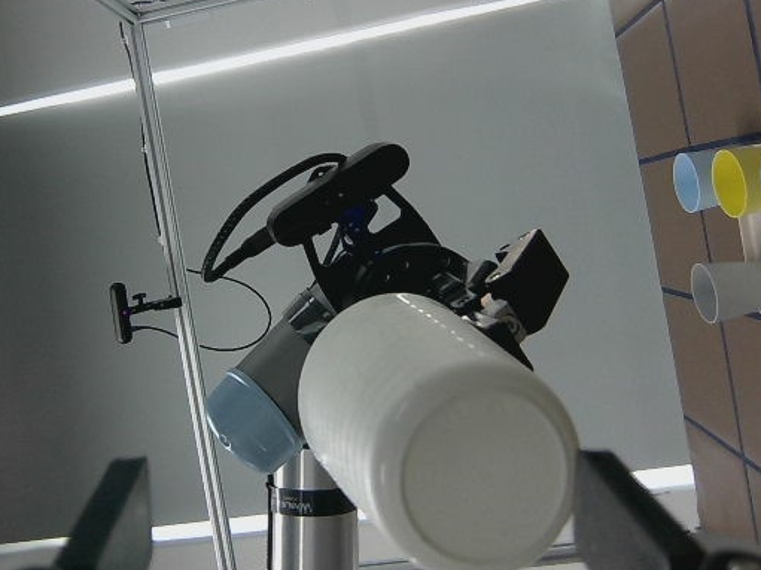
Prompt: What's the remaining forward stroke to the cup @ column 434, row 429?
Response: 6.4 centimeters

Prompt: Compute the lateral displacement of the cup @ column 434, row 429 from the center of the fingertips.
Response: Right 2.9 centimeters

